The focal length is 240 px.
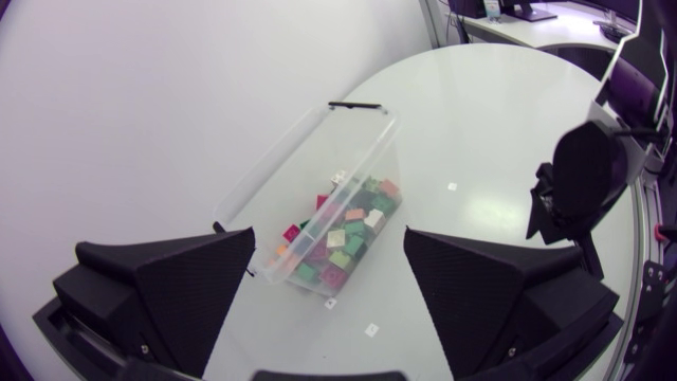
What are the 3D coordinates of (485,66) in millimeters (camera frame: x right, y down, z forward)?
(512, -349, 608)

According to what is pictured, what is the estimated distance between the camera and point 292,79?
66.4cm

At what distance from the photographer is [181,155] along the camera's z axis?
493mm

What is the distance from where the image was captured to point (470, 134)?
0.46 metres

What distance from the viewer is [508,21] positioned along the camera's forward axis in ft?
2.61

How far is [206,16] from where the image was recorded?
1.444 feet

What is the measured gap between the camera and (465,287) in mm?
62

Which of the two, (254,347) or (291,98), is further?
(291,98)

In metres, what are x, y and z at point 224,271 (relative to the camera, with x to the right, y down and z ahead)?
(-0.037, 0.035, 0.074)

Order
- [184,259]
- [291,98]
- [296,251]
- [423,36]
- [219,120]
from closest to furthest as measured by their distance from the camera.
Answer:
[184,259], [296,251], [219,120], [291,98], [423,36]

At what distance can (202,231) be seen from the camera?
560 mm

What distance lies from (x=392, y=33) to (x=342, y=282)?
41.14 inches

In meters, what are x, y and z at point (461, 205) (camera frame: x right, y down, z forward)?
(0.229, 0.057, 0.365)

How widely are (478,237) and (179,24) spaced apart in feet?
2.42

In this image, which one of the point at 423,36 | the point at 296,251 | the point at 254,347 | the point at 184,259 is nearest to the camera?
the point at 184,259

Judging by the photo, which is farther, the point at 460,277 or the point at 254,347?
the point at 254,347

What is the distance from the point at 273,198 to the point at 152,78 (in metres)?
0.39

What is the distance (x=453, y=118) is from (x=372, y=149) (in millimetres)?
356

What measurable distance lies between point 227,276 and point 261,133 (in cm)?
59.6

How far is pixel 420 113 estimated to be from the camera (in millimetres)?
581

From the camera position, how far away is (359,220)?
32.8 centimetres

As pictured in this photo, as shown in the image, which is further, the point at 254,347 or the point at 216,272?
the point at 254,347

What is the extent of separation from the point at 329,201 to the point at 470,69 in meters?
0.70
